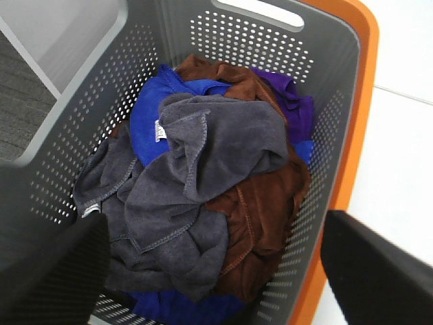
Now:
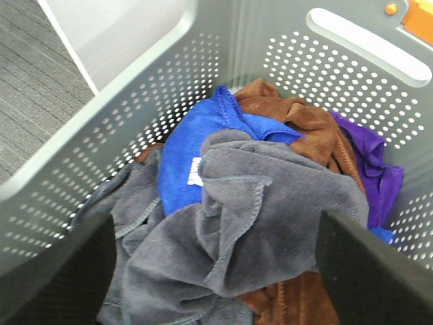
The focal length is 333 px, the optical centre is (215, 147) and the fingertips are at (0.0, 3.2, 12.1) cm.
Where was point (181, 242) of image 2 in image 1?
[161, 180]
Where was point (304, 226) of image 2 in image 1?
[242, 141]
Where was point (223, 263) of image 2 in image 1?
[192, 176]
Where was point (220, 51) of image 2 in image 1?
[154, 38]
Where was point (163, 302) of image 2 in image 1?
[159, 221]
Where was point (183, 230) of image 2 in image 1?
[160, 173]
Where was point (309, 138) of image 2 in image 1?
[237, 87]
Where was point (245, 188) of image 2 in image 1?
[194, 122]
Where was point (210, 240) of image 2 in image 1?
[181, 172]
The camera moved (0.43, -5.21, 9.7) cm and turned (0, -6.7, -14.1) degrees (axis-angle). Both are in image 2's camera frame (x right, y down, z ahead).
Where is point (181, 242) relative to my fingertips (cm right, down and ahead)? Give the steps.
Same point in image 1: (161, 180)
Lens distortion: small
Without the rotation = (161, 180) rotated by (0, 6.7, 14.1) degrees = (194, 170)
Shift in y = 170 - 242 = -72 px
Pixels from centre = 170 - 147 = 23 px
Depth = (focal length · move down - pixels from centre · move ahead) / shift = (333 · (-5.21) - 23 · 9.7) / (-72) = (-1734.93 - 223.1) / (-72) = -1958.03 / (-72) = 27.2 cm
Right of the camera = (x - centre x) · depth / focal length = (181 - 215) · 27.2 / 333 = -2.8 cm
Down from the camera = (y - centre y) · depth / focal length = (242 - 147) · 27.2 / 333 = 7.8 cm
Offset = (right, down, depth) - fingertips = (-2.8, 7.8, 27.2) - (0.0, 3.2, 12.1) = (-2.8, 4.6, 15.1) cm
Between the fingers? no
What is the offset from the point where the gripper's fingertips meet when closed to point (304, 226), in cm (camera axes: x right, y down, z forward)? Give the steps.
Same point in image 1: (242, 141)
Lens distortion: small
Without the rotation = (242, 141) rotated by (0, 6.7, 14.1) degrees = (282, 153)
Shift in y = 153 - 226 = -73 px
Pixels from centre = 153 - 147 = 6 px
Depth = (focal length · move down - pixels from centre · move ahead) / shift = (333 · (-5.21) - 6 · 9.7) / (-73) = (-1734.93 - 58.2) / (-73) = -1793.13 / (-73) = 24.6 cm
Right of the camera = (x - centre x) · depth / focal length = (304 - 215) · 24.6 / 333 = 6.6 cm
Down from the camera = (y - centre y) · depth / focal length = (226 - 147) · 24.6 / 333 = 5.8 cm
Offset = (right, down, depth) - fingertips = (6.6, 5.8, 24.6) - (0.0, 3.2, 12.1) = (6.6, 2.6, 12.5) cm
Between the fingers? no
